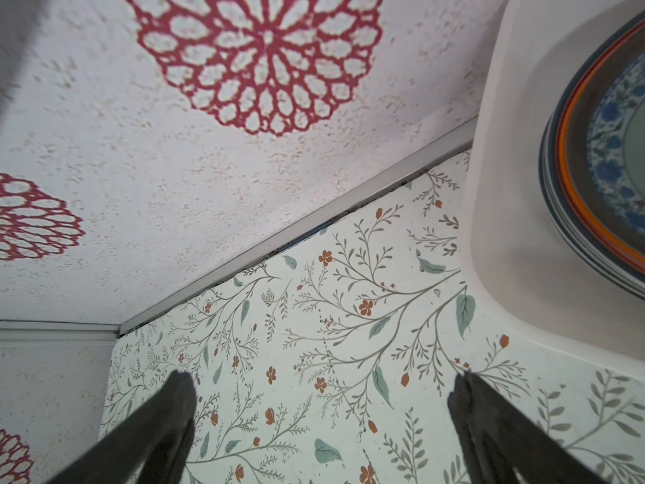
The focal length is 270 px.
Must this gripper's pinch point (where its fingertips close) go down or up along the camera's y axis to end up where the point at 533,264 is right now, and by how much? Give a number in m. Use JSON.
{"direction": "up", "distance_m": 0.033}

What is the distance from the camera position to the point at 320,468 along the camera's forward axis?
0.26m

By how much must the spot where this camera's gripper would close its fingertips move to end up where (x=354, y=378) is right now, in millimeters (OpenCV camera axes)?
(30, 76, 169)

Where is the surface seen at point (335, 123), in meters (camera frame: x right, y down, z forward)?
(0.014, -0.112, 0.269)

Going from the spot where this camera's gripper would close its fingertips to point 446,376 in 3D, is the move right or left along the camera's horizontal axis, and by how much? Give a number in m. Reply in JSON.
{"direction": "right", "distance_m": 0.099}

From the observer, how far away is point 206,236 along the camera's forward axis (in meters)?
0.41

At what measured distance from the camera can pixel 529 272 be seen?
7.73 inches

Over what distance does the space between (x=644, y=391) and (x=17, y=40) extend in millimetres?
432

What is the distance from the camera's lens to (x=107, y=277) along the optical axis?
462 mm

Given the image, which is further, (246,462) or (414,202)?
(246,462)

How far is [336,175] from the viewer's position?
336mm

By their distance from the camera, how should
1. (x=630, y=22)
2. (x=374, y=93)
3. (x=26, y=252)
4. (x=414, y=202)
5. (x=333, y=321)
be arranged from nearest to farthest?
(x=630, y=22) → (x=374, y=93) → (x=414, y=202) → (x=333, y=321) → (x=26, y=252)

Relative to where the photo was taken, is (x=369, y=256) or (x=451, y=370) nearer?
(x=451, y=370)

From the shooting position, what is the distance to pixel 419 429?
0.22 m

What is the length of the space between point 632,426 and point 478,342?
0.277ft

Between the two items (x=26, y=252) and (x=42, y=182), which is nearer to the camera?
(x=42, y=182)

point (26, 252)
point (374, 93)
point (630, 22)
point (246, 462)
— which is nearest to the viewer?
point (630, 22)

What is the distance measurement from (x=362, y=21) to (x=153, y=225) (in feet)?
1.09

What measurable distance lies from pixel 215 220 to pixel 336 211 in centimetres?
17.1

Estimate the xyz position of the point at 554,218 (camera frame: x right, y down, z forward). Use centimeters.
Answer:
(14.8, -1.4, 16.8)

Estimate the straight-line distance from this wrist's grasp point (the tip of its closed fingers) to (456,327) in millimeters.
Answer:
167

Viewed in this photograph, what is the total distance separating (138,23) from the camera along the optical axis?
0.579ft

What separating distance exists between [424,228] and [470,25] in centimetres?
15.8

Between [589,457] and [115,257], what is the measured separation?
0.55 m

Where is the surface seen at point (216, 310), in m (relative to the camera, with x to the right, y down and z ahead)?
(-0.163, 0.099, 0.427)

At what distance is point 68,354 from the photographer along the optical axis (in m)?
0.62

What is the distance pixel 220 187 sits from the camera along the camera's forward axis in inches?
12.75
